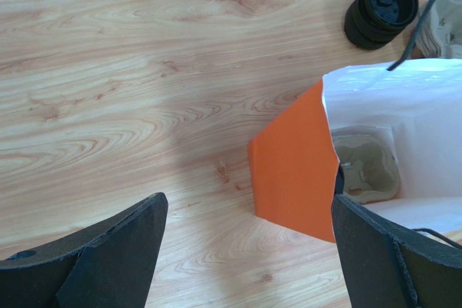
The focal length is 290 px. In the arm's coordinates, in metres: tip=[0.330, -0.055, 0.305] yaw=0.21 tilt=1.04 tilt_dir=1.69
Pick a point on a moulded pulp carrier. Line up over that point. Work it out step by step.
Moulded pulp carrier: pixel (364, 173)
Where the gripper would land: (217, 209)
Gap right in the picture ≈ 0.230 m
Gap up in the picture ≈ 0.058 m
Picture right, in the arm's axes = (cos(yaw), sin(yaw)) = (cos(0.21), sin(0.21)) = (0.978, 0.208)
Picture up, in the arm's axes = (-sin(yaw), cos(yaw)) = (-0.208, 0.978)
Move = gap right · picture right + gap up · picture up = 0.230 · (0.978, 0.208) + 0.058 · (-0.208, 0.978) = (0.213, 0.105) m
New position = tip + move = (0.330, -0.055) + (0.213, 0.105) = (0.543, 0.050) m
Distance to move = √(0.213² + 0.105²) = 0.237 m
Lined up already (within 0.02 m)? 0.237 ≥ 0.02, so no
